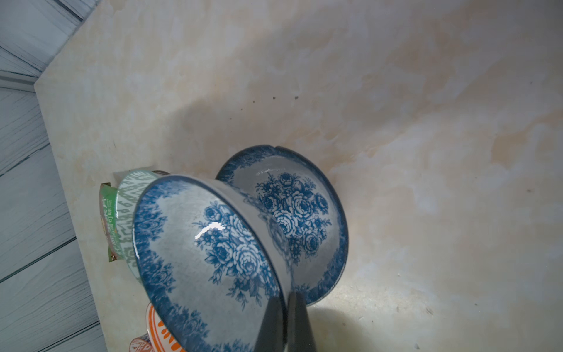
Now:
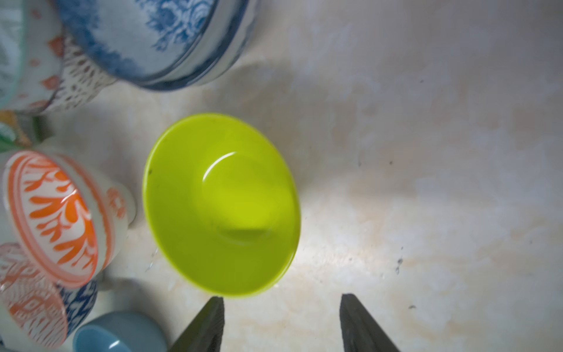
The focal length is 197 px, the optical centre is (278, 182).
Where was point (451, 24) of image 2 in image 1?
[501, 269]
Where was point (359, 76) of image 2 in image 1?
[417, 281]
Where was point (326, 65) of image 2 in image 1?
[388, 266]
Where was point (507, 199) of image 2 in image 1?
out of view
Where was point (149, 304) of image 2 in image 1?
out of view
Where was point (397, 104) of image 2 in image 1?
[453, 311]
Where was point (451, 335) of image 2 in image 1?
out of view
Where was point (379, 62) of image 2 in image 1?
[435, 277]
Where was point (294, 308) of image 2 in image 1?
out of view
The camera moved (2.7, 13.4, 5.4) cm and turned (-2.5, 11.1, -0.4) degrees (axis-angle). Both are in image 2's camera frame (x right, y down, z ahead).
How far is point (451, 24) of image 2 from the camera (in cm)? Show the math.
Match in image 1: (501, 269)
Lens distortion: small, but non-square pixels can throw off triangulation
Estimated depth ≈ 11.1 cm
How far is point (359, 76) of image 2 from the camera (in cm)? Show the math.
Match in image 1: (417, 281)
Lens distortion: small, but non-square pixels can throw off triangulation
Estimated depth ≈ 12.9 cm
